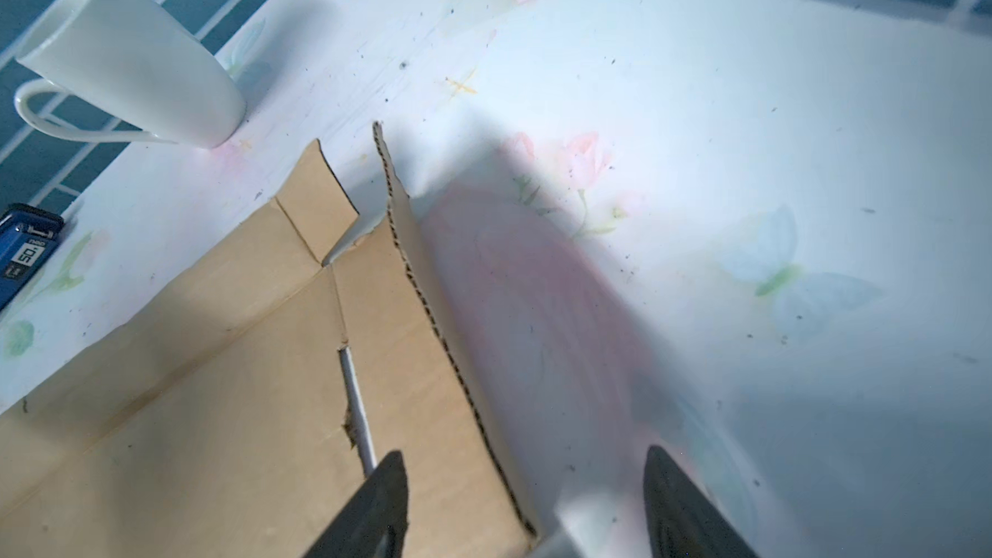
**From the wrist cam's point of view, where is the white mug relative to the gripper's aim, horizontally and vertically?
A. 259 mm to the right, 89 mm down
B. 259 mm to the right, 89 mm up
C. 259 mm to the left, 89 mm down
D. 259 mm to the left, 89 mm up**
D

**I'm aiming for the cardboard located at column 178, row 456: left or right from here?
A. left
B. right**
A

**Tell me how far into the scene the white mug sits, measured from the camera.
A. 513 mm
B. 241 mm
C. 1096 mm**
B

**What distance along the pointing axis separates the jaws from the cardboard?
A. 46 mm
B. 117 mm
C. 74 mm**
C

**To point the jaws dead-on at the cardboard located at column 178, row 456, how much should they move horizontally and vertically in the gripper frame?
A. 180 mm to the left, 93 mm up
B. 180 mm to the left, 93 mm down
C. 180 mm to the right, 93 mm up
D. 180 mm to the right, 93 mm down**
B

